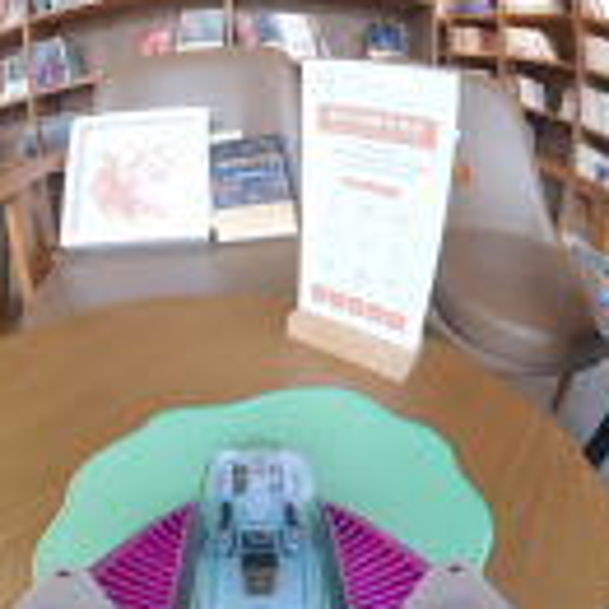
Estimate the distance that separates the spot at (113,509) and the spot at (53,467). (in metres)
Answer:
0.057m
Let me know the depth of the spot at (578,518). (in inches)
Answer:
7.6in
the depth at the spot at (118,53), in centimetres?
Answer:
152.0cm
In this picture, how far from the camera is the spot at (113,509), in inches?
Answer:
7.4in
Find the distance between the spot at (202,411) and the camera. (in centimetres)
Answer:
26.1cm
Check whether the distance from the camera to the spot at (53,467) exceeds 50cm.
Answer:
no
